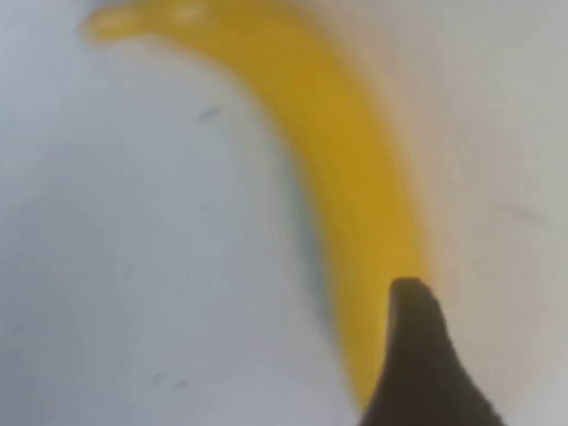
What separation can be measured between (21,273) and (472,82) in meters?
0.218

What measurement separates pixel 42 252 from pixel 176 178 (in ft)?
0.246

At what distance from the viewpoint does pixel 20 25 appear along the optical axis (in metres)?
0.295

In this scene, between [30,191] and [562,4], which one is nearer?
[562,4]

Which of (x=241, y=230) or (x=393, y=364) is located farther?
(x=241, y=230)

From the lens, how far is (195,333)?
285 mm

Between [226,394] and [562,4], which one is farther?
[226,394]

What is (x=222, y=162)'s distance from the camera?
275 millimetres

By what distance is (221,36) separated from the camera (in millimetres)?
243

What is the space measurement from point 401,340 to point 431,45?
6.54 inches

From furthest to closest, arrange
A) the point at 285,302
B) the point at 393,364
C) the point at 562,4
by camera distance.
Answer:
1. the point at 285,302
2. the point at 562,4
3. the point at 393,364

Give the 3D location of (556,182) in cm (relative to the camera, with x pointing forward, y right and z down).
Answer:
(22.6, 9.4, -1.1)

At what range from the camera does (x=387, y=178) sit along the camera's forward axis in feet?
0.776

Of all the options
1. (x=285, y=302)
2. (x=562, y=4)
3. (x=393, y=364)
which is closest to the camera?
(x=393, y=364)

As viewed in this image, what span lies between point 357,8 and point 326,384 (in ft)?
0.488

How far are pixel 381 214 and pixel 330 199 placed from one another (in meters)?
0.019

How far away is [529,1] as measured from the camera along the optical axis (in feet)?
0.727

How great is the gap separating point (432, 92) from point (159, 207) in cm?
12.6

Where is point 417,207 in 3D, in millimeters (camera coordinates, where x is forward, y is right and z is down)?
(240, 49, -2)

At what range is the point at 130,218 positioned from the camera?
0.945 ft

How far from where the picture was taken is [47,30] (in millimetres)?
291

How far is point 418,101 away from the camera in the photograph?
0.239 meters

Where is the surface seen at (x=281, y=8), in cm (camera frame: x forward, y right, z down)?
(24.4, -0.1, -7.6)
